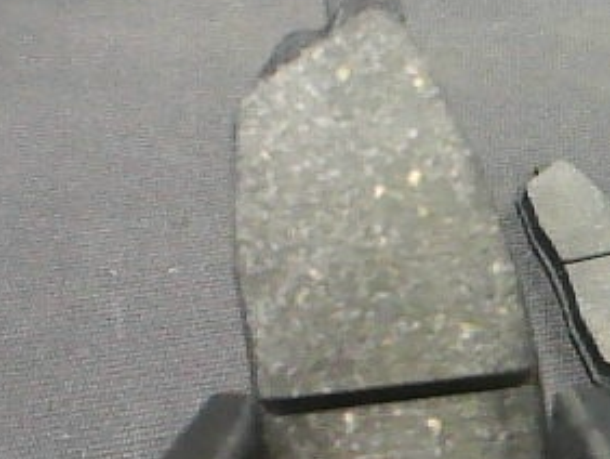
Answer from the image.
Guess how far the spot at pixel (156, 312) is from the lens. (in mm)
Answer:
Around 380 millimetres.
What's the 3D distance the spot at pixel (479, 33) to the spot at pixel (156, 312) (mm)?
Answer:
Around 202 millimetres.
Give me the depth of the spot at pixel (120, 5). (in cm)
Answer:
Around 48.8 centimetres.
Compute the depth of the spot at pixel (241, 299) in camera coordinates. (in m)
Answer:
Around 0.131 metres.
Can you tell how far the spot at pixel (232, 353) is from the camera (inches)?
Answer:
Around 14.5 inches.
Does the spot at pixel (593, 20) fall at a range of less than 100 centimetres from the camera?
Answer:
Yep.
